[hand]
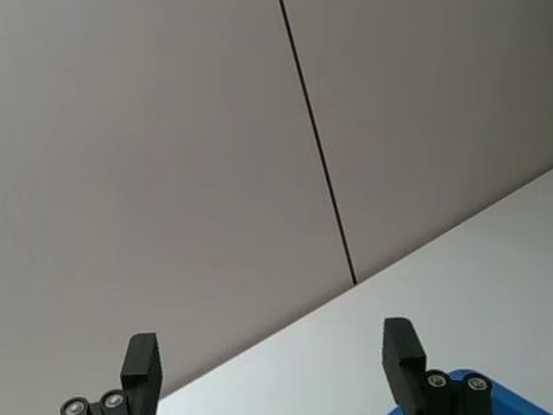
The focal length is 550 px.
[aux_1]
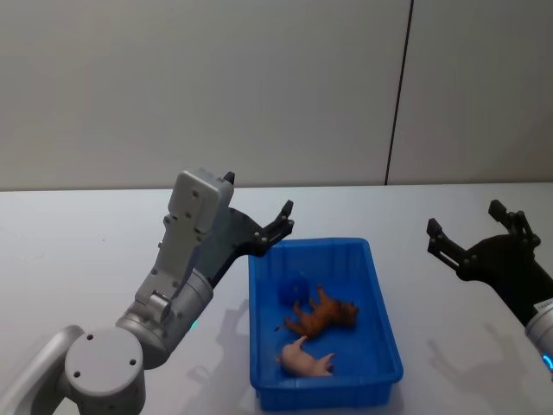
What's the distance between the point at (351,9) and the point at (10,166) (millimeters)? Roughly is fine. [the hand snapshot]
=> 361mm
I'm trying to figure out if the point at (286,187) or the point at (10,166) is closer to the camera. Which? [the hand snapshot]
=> the point at (10,166)
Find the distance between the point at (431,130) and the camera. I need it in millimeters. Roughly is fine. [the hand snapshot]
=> 645mm
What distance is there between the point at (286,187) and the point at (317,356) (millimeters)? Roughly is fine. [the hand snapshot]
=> 166mm
